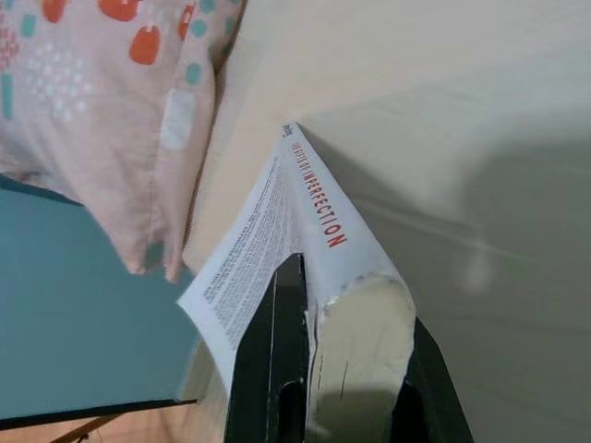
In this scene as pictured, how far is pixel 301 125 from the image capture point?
0.811 ft

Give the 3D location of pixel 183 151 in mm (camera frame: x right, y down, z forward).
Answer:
(-104, -59, 343)

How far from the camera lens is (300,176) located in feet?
0.379

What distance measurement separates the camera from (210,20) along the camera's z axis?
12.56 inches

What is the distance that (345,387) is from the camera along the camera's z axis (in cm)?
6.3

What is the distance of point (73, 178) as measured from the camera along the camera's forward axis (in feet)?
1.076

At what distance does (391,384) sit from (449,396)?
0.40 inches

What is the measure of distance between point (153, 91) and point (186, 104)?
0.030m

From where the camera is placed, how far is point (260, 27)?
316 millimetres

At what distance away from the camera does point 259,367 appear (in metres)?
0.065

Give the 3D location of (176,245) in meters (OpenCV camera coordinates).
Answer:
(-0.121, 0.030, 0.379)

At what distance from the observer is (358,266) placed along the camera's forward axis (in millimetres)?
64

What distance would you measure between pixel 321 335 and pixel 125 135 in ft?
0.987

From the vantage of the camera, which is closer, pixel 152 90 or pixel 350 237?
pixel 350 237

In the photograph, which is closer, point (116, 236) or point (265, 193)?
point (265, 193)

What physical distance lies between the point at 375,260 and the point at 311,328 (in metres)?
0.016

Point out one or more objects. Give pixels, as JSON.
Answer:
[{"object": "white paperback book", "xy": [305, 241]}]

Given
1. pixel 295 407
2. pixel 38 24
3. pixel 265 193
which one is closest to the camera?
pixel 295 407
